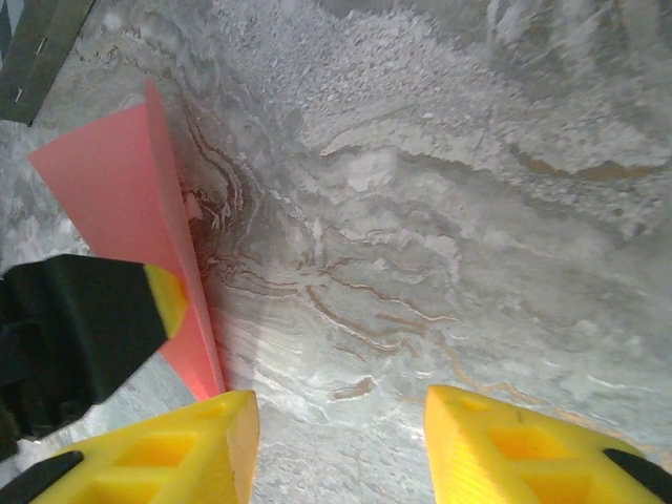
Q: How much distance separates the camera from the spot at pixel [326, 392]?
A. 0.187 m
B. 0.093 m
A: A.
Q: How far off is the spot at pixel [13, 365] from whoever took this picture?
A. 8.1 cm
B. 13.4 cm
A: B.
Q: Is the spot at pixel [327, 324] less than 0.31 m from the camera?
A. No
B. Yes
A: B.
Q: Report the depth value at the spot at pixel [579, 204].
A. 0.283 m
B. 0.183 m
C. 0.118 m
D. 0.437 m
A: C.
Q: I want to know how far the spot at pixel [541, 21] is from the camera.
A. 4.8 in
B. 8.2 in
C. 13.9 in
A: A.
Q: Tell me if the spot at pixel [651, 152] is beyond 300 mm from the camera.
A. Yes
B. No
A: B.
